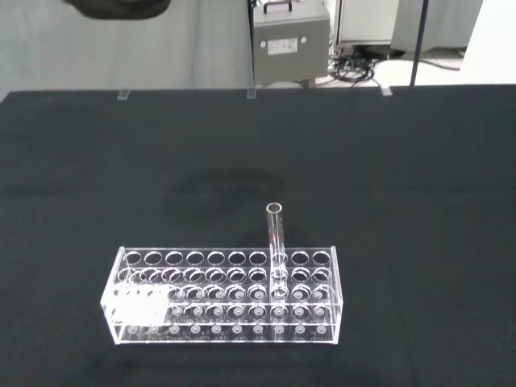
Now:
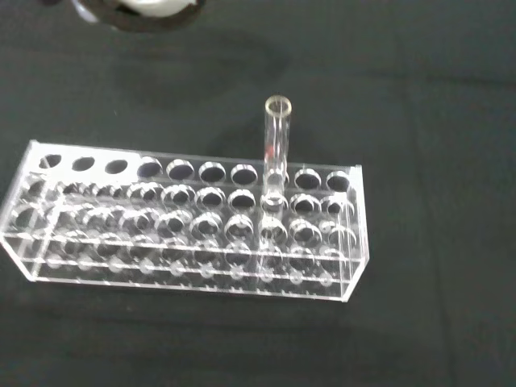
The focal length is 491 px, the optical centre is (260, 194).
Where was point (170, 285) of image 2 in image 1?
[212, 340]
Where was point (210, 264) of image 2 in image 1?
[239, 319]
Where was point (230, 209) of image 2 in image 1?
[251, 281]
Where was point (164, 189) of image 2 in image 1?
[206, 270]
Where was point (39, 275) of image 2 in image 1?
[122, 338]
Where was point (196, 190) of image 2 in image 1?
[227, 270]
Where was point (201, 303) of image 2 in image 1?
[235, 350]
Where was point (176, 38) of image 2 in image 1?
[205, 176]
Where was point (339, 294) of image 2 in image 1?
[331, 338]
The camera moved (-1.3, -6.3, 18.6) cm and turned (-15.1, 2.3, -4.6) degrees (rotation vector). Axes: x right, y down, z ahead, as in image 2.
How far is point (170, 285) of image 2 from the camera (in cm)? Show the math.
Match in image 1: (212, 340)
Lens distortion: small
Corrected for the turn = (212, 340) rotated by (15.1, -2.3, 4.6) degrees = (188, 202)
Disparity in y = 202 - 285 = -83 px
Pixels from centre = 202 - 194 = 8 px
Depth = (focal length · move down - pixels from centre · move ahead) / disparity = (491 · (-6.3) - 8 · 18.6) / (-83) = (-3093.3 - 148.8) / (-83) = -3242.1 / (-83) = 39.1 cm
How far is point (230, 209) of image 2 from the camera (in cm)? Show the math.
Match in image 1: (251, 281)
Lens distortion: small
Corrected for the turn = (251, 281) rotated by (15.1, -2.3, 4.6) degrees = (230, 149)
Disparity in y = 149 - 209 = -60 px
Pixels from centre = 149 - 194 = -45 px
Depth = (focal length · move down - pixels from centre · move ahead) / disparity = (491 · (-6.3) - (-45) · 18.6) / (-60) = (-3093.3 - (-837)) / (-60) = -2256.3 / (-60) = 37.6 cm
